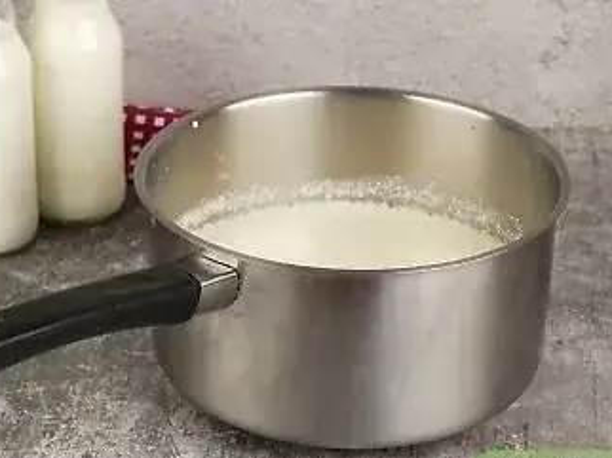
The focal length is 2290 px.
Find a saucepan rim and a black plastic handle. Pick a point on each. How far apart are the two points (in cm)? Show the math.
Saucepan rim: at (350, 90), depth: about 106.9 cm
Black plastic handle: at (33, 329), depth: about 86.1 cm
Gap in the image plane: about 16.9 cm
Depth gap = 106.9 - 86.1 = 20.8 cm
Distance = sqrt(gap in the image plane^2 + depth gap^2) = sqrt(16.9^2 + 20.8^2) = 26.8 cm
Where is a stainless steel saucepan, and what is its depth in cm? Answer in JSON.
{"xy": [299, 310], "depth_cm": 89.4}
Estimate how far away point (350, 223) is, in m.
1.059
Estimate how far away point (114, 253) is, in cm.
113.6
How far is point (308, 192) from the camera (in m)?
1.092
